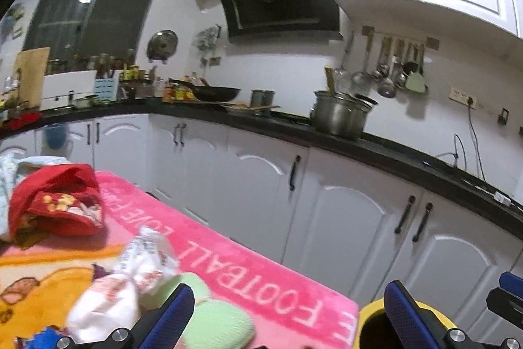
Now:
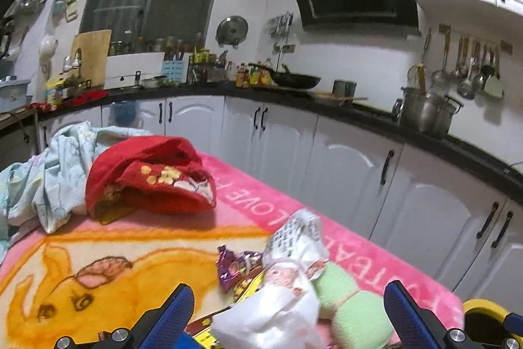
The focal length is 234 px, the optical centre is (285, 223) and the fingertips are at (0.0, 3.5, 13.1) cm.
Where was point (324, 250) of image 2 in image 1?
[170, 262]
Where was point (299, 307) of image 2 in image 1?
[114, 311]
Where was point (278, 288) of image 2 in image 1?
[94, 294]
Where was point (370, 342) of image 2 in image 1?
out of view
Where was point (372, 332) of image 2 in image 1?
[213, 340]
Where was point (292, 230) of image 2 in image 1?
[132, 245]
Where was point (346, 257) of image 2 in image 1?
[219, 267]
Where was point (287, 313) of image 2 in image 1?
[102, 314]
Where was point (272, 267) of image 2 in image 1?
[104, 278]
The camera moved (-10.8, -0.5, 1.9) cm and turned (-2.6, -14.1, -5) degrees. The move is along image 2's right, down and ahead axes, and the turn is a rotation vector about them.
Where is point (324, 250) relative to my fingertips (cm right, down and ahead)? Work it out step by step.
Same point in image 1: (170, 262)
Lens distortion: too large to triangulate
Depth by eye ≈ 21.4 cm
Right of the camera = (x − centre x) × depth / focal length = (324 − 285) × 21.4 / 234 = 3.6 cm
Down from the camera = (y − centre y) × depth / focal length = (250 − 223) × 21.4 / 234 = 2.5 cm
From the fingertips = (right, down, depth) − fingertips = (3.6, 2.5, 21.4) − (0.0, 3.5, 13.1) = (3.6, -1.0, 8.3) cm
Between the fingers? no
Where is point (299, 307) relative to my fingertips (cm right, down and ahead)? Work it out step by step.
Same point in image 1: (114, 311)
Lens distortion: too large to triangulate
Depth by eye ≈ 14.4 cm
Right of the camera ≈ 0.9 cm
Down from the camera ≈ 5.5 cm
From the fingertips = (right, down, depth) − fingertips = (0.9, 5.5, 14.4) − (0.0, 3.5, 13.1) = (0.9, 2.0, 1.3) cm
Between the fingers? no
